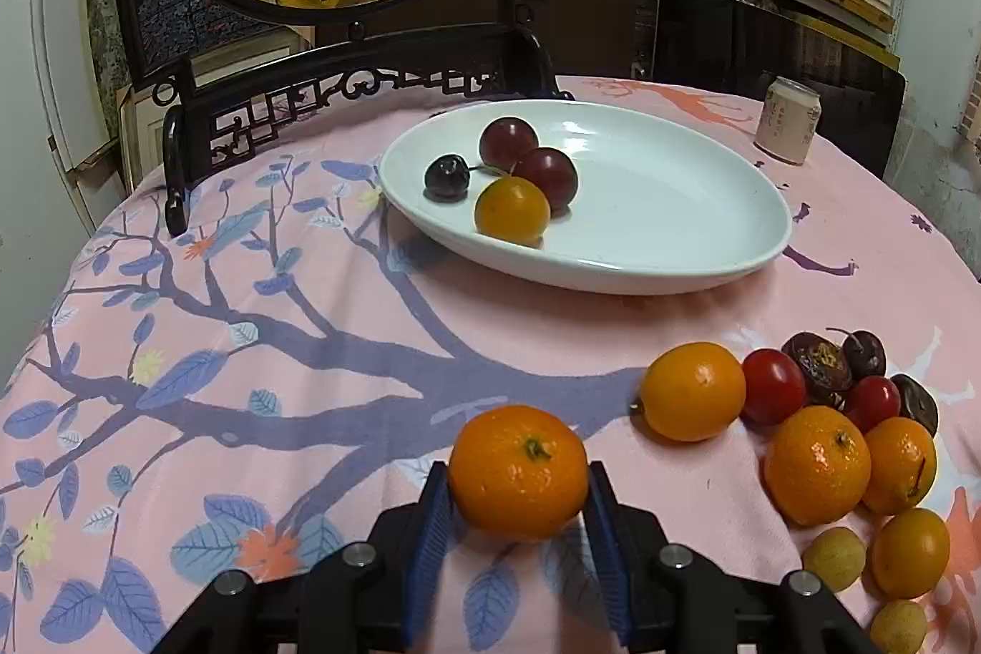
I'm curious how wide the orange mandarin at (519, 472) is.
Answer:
3.6 cm.
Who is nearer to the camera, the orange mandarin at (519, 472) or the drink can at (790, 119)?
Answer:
The orange mandarin.
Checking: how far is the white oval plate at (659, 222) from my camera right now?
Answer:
25.1 cm.
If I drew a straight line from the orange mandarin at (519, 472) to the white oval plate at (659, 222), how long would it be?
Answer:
20.6 cm.
